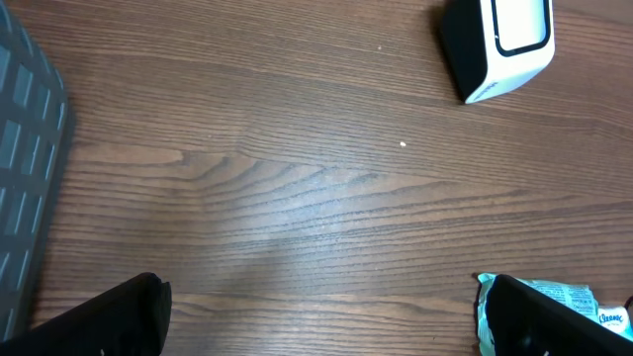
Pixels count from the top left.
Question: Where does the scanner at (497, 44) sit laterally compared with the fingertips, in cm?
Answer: Should be 17.2 cm right.

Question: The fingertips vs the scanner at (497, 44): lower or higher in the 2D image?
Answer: In the 2D image, the fingertips appear lower than the scanner at (497, 44).

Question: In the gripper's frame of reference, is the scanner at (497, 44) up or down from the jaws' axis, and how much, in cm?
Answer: Shift 5.5 cm up.

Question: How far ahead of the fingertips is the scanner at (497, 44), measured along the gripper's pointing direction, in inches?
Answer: 10.3 in in the pointing direction.

